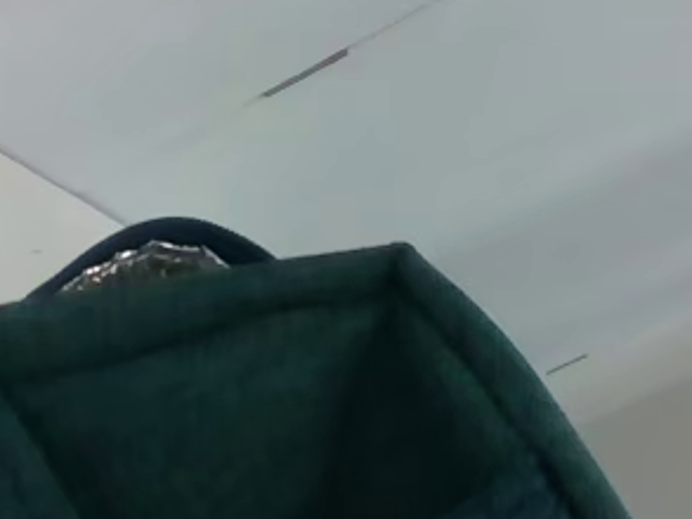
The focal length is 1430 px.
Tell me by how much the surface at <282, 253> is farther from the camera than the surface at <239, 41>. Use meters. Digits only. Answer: 0.214
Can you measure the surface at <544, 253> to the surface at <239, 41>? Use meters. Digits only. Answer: 0.441
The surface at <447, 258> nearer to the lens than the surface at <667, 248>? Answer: yes
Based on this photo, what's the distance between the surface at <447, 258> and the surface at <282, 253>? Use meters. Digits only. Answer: 0.149
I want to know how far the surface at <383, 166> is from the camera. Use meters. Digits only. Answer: 0.747
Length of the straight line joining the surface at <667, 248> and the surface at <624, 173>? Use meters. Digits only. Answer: 0.201
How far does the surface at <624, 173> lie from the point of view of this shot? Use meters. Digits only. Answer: 0.896
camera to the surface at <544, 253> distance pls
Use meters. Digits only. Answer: 0.981
